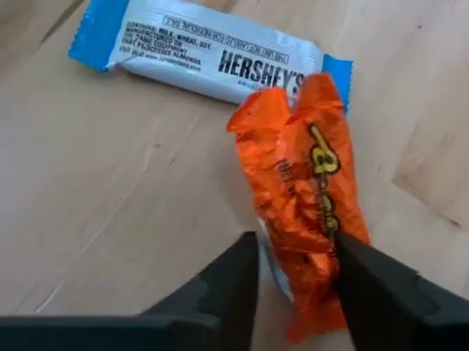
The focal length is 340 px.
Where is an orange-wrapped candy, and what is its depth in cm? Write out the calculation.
Pixel: (305, 196)
Edges: (276, 88), (346, 326)
Size in pixels = sqrt((346 - 276)^2 + (326 - 88)^2) = 248 px
Real size: about 7.5 cm
Depth = focal length * real size / size in pixels = 340 * 7.5 / 248 = 10.3 cm
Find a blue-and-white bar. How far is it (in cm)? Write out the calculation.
Pixel: (203, 62)
Edges: (80, 21), (350, 85)
Size in pixels = sqrt((350 - 80)^2 + (85 - 21)^2) = 277 px
Real size: about 9.5 cm
Depth = focal length * real size / size in pixels = 340 * 9.5 / 277 = 11.7 cm
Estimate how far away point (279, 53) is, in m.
0.12
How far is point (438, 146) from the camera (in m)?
0.14
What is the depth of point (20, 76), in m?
0.11
